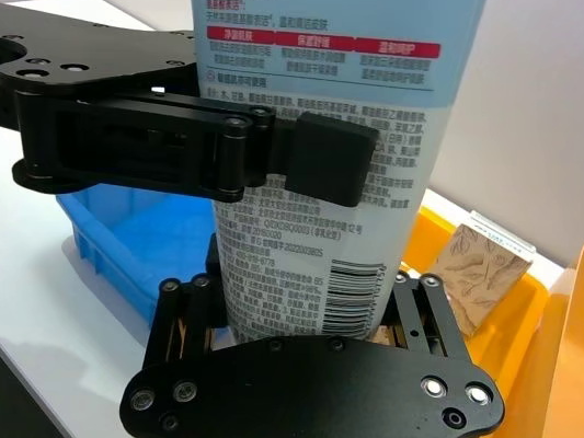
Q: I'm wondering how far the spot at x=413, y=315 is from the spot at x=523, y=218. I need it in inches.
A: approximately 19.3 inches
Q: I'm trying to figure out if the spot at x=80, y=222 or the spot at x=427, y=264 is closer to the camera. Which?
A: the spot at x=80, y=222
Q: Estimate the camera's range to the spot at x=354, y=254. I need it in inches.
A: approximately 4.7 inches
Q: How distant is the spot at x=427, y=264 from the spot at x=528, y=400? I need it in inches.
A: approximately 7.5 inches
Q: How far is the spot at x=523, y=218 beyond the spot at x=528, y=400 as seen from the camera? I need it in inches.
A: approximately 11.1 inches
Q: i need the depth for the spot at x=413, y=315
I need it in inches.
A: approximately 5.7 inches
Q: How far does the camera sit from the spot at x=551, y=212? I need it in inches.
A: approximately 21.2 inches
Q: Tell me how far it is between the spot at x=80, y=222 and the spot at x=354, y=254. I need it in inches.
A: approximately 10.8 inches
